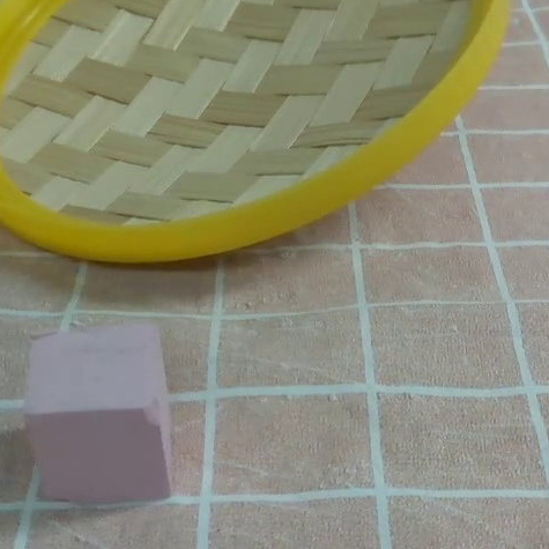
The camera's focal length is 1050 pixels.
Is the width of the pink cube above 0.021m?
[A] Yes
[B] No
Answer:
A
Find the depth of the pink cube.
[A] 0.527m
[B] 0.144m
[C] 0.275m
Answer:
C
